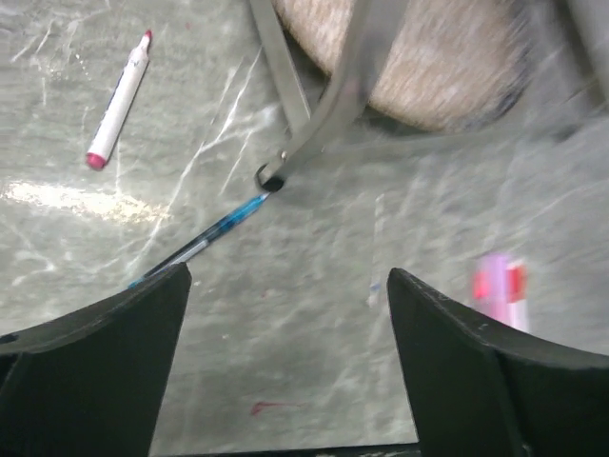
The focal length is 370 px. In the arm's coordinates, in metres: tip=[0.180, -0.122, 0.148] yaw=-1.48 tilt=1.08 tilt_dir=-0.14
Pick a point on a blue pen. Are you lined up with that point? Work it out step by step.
Blue pen: pixel (248, 208)
Spot straight below the gripper: (223, 279)
Gap right in the picture: about 0.015 m
Gap up in the picture: about 0.054 m
Picture right, in the arm's axes = (cos(yaw), sin(yaw)) = (cos(-1.48), sin(-1.48)) = (0.091, -0.996)
Picture up, in the arm's axes = (-sin(yaw), cos(yaw)) = (0.996, 0.091)
Move = gap right * picture right + gap up * picture up = 0.015 * (0.091, -0.996) + 0.054 * (0.996, 0.091) = (0.055, -0.010) m
Goal = tip + move = (0.180, -0.122) + (0.055, -0.010) = (0.235, -0.132) m
Length of the move = sqrt(0.055^2 + (-0.010)^2) = 0.056 m
Lined up (within 0.02 m)? 0.056 >= 0.02, so no
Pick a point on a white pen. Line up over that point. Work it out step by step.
White pen: pixel (102, 145)
Spot straight below the gripper: (223, 279)
Gap right in the picture: about -0.089 m
Gap up in the picture: about 0.089 m
Picture right, in the arm's axes = (cos(yaw), sin(yaw)) = (cos(-1.48), sin(-1.48)) = (0.091, -0.996)
Picture up, in the arm's axes = (-sin(yaw), cos(yaw)) = (0.996, 0.091)
Move = gap right * picture right + gap up * picture up = -0.089 * (0.091, -0.996) + 0.089 * (0.996, 0.091) = (0.081, 0.097) m
Goal = tip + move = (0.180, -0.122) + (0.081, 0.097) = (0.261, -0.025) m
Length of the move = sqrt(0.081^2 + 0.097^2) = 0.126 m
Lined up before the move (within 0.02 m)? 0.126 >= 0.02, so no
